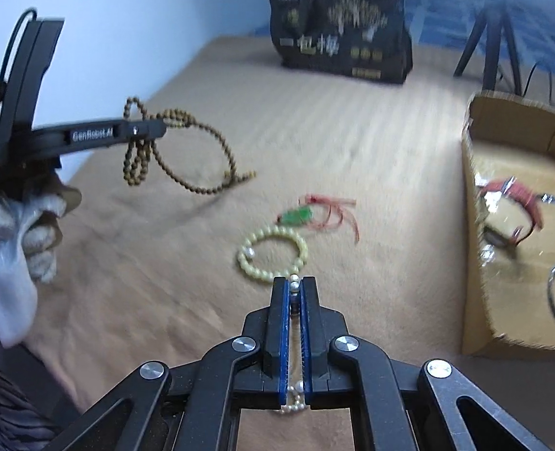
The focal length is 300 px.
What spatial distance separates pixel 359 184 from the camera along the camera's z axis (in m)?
0.29

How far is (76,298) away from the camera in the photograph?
28.8cm

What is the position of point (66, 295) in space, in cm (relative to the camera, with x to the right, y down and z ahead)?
(-26.1, 8.9, 29.3)

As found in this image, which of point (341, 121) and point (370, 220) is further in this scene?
point (341, 121)

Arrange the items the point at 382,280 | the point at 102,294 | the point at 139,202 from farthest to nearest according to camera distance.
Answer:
the point at 139,202, the point at 102,294, the point at 382,280

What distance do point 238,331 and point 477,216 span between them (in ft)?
0.66

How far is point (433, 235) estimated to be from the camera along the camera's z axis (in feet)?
0.77

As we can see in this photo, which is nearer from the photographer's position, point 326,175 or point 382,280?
point 382,280

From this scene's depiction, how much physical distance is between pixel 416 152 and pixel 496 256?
14.7 centimetres

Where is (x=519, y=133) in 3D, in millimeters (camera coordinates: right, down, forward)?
(276, -102, 244)

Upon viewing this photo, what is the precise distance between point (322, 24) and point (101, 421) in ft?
1.64

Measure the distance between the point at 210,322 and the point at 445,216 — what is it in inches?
9.04

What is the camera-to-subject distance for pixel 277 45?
45.2 centimetres

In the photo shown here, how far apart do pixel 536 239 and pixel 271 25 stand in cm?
49.7

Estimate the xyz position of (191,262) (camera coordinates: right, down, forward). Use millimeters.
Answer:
(-84, 37, 281)

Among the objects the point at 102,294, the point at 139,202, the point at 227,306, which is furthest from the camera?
the point at 139,202

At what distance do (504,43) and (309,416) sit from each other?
818 millimetres

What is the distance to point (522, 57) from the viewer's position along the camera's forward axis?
0.41m

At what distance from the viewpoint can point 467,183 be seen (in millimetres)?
233

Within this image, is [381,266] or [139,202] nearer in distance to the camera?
[381,266]

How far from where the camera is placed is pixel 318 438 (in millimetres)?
169

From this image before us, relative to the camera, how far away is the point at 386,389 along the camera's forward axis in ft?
0.18

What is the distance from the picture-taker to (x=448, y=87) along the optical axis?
35.8cm
